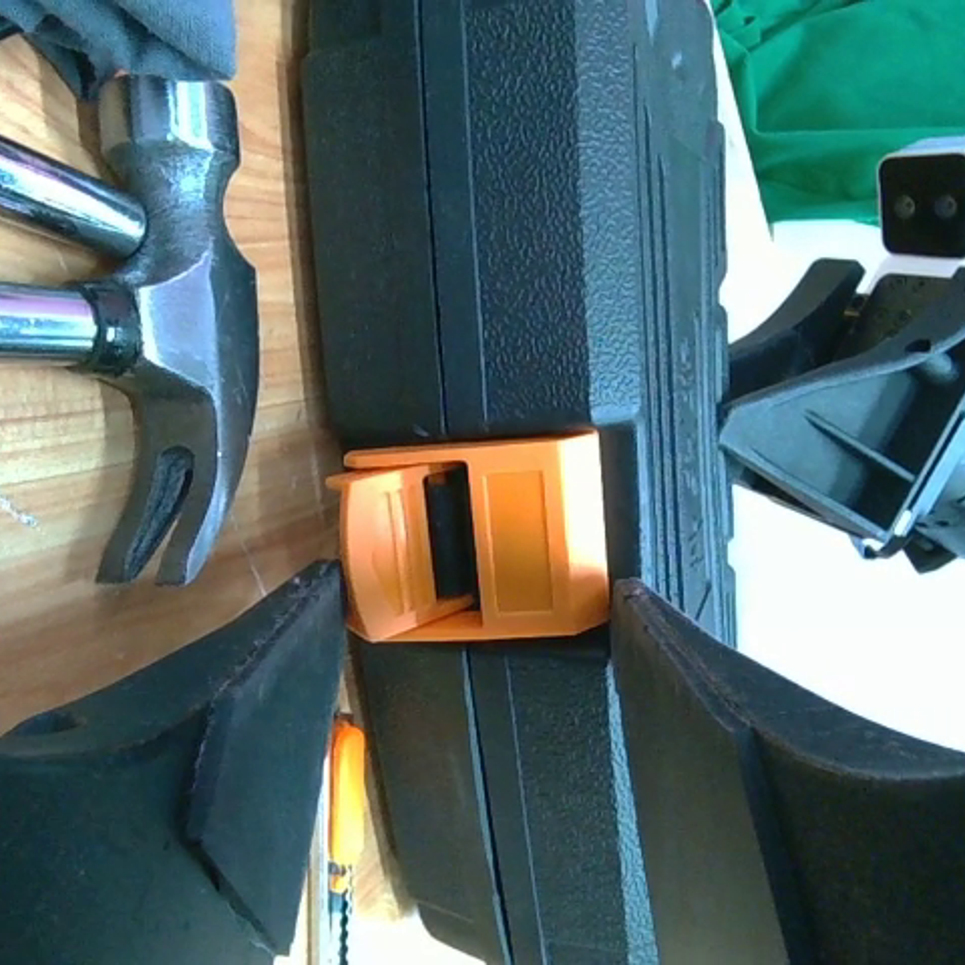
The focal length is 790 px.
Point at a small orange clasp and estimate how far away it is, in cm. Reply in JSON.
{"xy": [469, 527], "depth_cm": 14.8}
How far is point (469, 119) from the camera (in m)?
0.132
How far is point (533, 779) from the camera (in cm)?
16.0
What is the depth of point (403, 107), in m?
0.136
